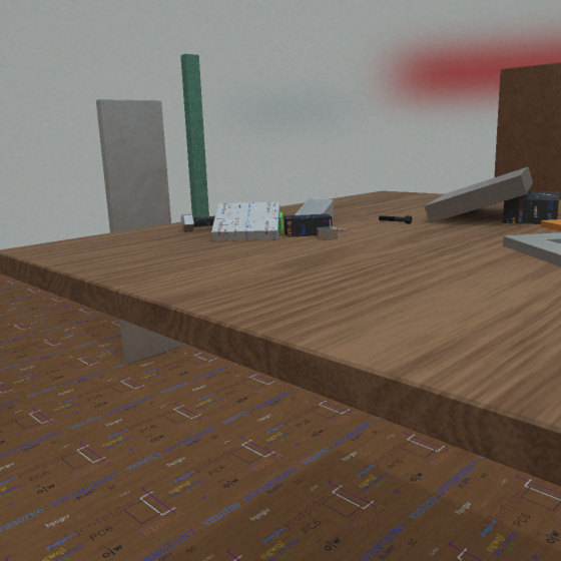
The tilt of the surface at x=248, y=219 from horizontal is 24 degrees.
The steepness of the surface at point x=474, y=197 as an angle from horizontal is 90 degrees.
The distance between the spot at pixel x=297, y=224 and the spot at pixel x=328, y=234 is 5 centimetres.
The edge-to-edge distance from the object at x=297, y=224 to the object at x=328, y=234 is 1 centimetre.
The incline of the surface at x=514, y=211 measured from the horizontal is 90 degrees.
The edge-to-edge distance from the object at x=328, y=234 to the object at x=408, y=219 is 14 centimetres.
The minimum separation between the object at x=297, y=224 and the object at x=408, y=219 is 11 centimetres.
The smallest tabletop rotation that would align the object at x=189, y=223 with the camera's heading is 69 degrees.
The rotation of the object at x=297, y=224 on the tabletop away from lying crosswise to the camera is 7 degrees.
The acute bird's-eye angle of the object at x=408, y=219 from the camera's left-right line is 33 degrees.
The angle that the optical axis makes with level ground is 14 degrees.
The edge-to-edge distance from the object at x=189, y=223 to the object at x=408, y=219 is 24 centimetres.
